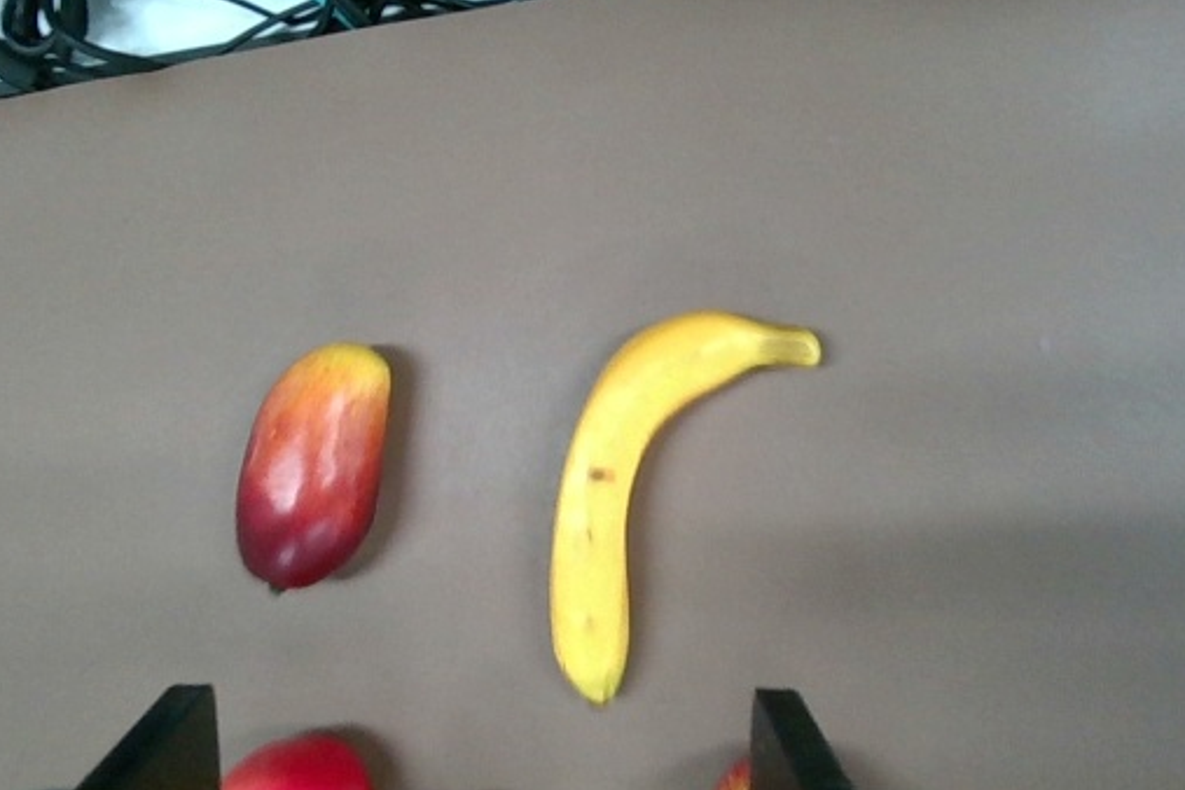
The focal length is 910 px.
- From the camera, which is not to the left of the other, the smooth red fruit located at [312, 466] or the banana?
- the banana
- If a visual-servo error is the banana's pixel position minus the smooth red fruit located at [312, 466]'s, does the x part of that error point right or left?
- right
